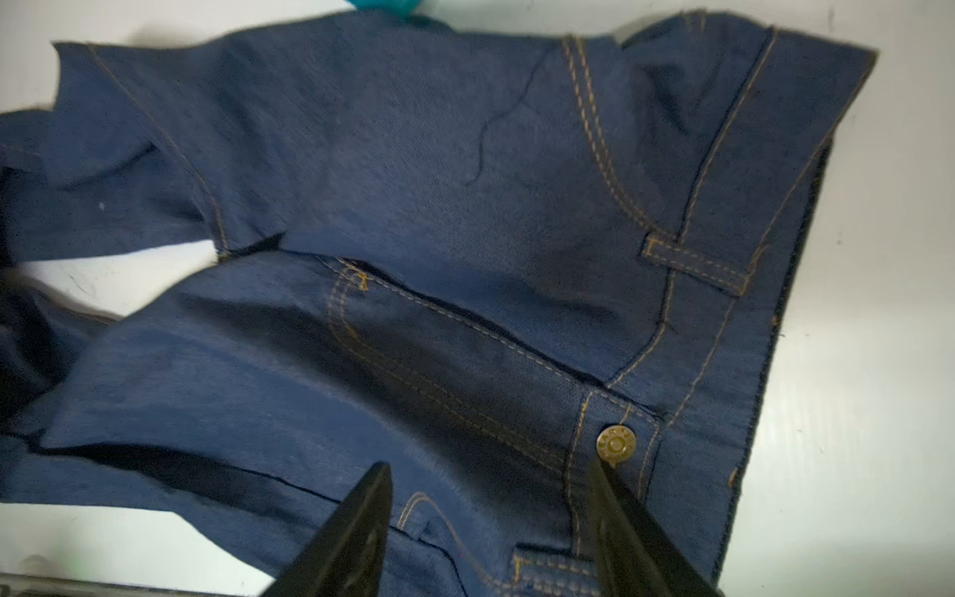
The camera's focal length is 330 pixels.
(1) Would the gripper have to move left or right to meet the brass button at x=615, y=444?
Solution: right
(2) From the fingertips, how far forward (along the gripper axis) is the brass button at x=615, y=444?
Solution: 5.7 cm
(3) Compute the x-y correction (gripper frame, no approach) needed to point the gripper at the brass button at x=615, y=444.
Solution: 6.7 cm right, then 5.4 cm down
